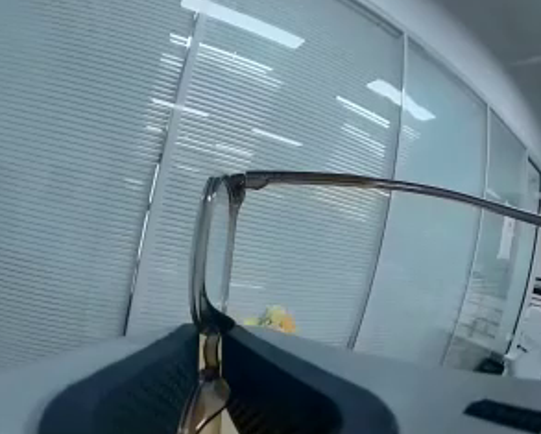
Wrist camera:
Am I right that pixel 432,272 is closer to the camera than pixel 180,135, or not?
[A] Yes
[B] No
B
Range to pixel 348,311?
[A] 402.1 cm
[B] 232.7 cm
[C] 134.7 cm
C
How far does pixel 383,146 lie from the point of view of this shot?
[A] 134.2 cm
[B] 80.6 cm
A
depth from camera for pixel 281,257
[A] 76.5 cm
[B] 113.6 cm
B
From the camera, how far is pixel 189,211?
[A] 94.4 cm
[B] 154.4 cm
A
